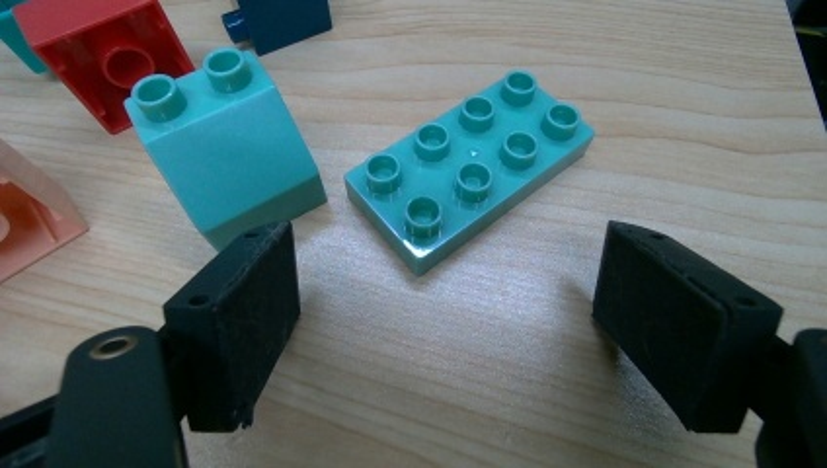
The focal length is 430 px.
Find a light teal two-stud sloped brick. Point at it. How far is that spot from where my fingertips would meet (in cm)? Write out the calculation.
Where the fingertips would meet: pixel (445, 258), depth ≈ 11.2 cm
Light teal two-stud sloped brick: pixel (227, 147), depth ≈ 9.6 cm
Ahead = object depth - fingertip depth = 9.6 - 11.2 = -1.6 cm
Right of the fingertips ≈ -5.1 cm
Down from the fingertips ≈ -2.6 cm
Distance = √(ahead² + right² + down²) = √((-1.6)² + (-5.1)² + (-2.6)²) = 5.9 cm
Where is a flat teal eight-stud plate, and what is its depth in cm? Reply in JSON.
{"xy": [471, 166], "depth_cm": 10.5}
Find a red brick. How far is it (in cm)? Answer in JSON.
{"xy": [104, 53], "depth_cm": 11.2}
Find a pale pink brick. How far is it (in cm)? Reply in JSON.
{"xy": [30, 221], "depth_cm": 10.4}
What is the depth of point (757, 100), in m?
0.136
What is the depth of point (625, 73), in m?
0.141
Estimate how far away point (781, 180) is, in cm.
12.1
